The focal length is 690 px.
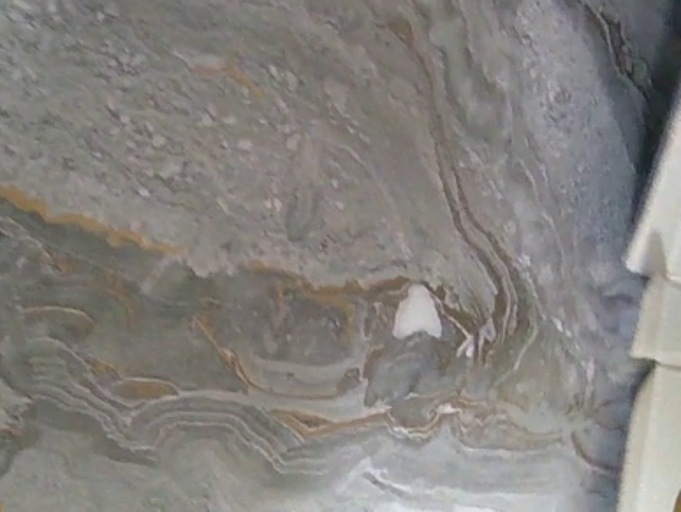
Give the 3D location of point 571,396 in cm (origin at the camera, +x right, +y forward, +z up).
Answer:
(9.4, 28.4, -5.8)

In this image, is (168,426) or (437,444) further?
(437,444)

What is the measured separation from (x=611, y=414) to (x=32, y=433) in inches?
9.51

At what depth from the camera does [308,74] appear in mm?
198

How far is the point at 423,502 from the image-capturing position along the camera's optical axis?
23.5 cm

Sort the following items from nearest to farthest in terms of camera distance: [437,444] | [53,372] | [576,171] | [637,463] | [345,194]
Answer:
[53,372], [345,194], [437,444], [576,171], [637,463]

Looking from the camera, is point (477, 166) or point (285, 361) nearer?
point (285, 361)

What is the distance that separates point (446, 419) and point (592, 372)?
8.7 centimetres

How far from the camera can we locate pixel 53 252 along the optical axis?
157 millimetres

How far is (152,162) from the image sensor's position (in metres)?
0.171

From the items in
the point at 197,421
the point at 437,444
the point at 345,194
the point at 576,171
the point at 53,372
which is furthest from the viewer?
the point at 576,171

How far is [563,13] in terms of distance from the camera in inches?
10.54

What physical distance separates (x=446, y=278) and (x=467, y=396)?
1.74 inches

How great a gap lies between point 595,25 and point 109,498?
0.248 metres

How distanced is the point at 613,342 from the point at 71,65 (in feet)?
0.798

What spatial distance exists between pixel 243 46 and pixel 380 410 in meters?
0.118

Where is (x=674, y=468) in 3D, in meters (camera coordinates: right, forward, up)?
(0.163, 0.337, -0.104)

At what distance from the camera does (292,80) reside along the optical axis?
195mm

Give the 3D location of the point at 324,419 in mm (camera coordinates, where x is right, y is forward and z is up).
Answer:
(-5, 207, -49)

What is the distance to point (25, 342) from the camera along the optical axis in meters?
0.155

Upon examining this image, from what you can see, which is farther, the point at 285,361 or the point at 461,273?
the point at 461,273

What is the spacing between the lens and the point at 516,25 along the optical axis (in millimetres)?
251

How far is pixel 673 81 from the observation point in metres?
0.319
